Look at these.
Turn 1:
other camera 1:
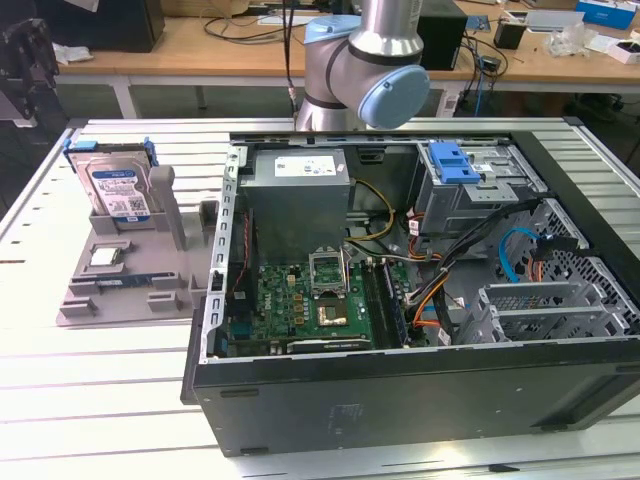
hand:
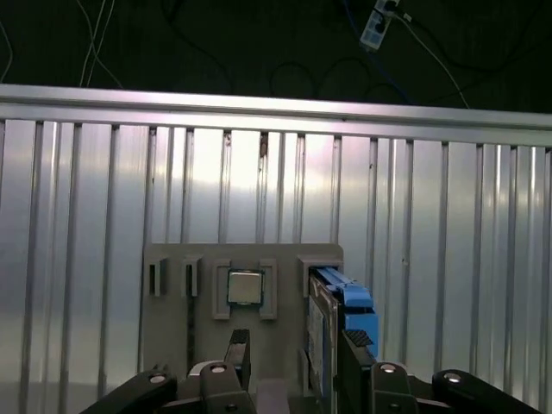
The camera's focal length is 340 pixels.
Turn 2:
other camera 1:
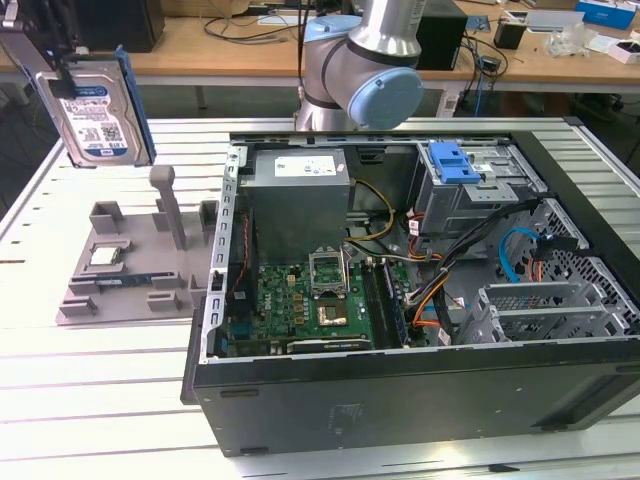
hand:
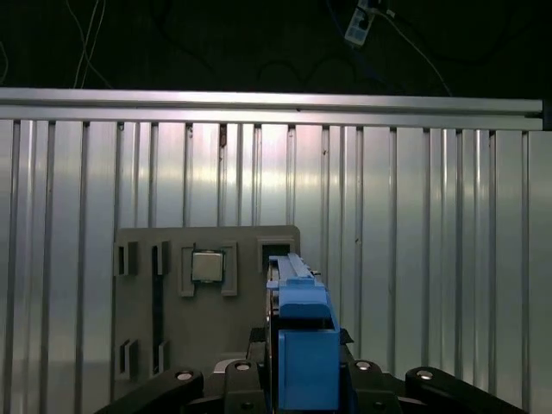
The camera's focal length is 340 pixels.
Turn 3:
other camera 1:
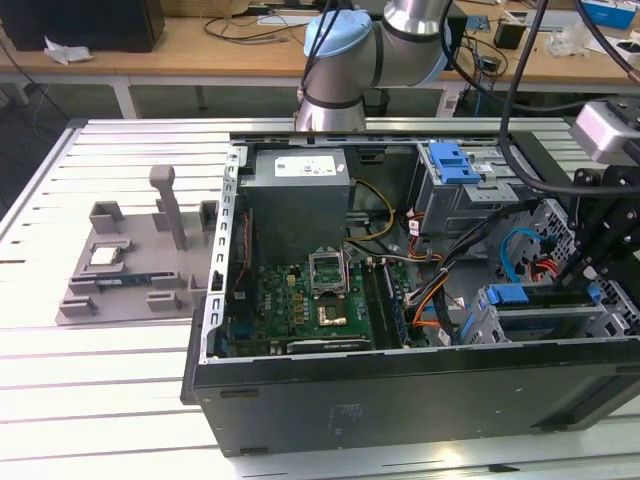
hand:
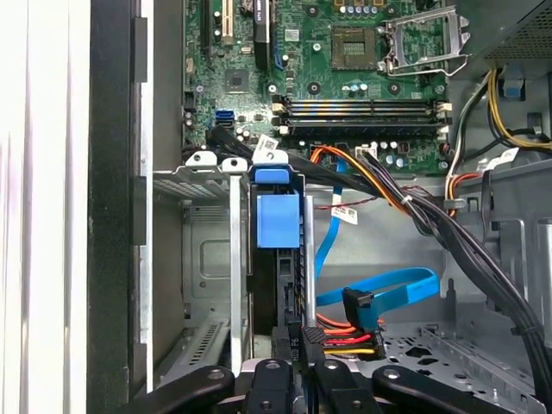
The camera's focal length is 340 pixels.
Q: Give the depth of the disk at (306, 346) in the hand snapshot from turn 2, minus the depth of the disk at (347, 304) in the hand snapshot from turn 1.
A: -3.6 in
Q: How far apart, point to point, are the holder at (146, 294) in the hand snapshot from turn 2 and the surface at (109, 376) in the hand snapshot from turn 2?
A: Approx. 4.2 in
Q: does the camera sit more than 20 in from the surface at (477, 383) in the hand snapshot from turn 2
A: No
